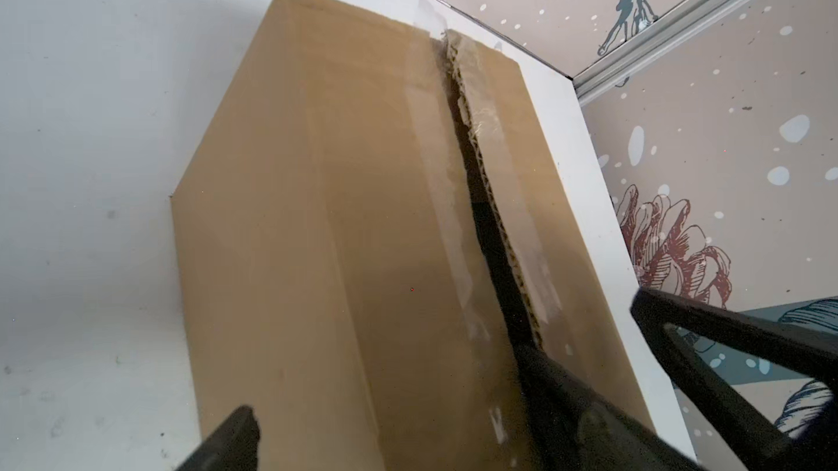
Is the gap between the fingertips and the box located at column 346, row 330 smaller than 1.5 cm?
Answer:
nope
